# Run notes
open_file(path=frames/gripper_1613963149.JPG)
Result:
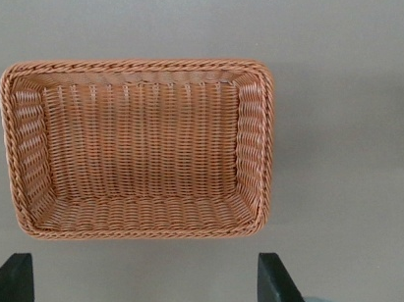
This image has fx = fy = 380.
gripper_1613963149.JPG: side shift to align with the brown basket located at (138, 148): left: 3.7 cm
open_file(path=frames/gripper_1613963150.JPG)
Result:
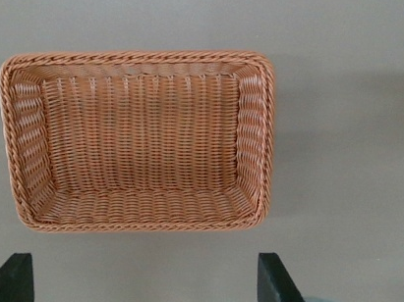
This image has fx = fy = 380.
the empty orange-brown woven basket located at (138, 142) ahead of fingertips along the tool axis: 38.5 cm
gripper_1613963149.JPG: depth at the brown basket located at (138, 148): 54.9 cm
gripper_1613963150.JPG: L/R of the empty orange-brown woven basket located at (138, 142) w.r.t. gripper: left
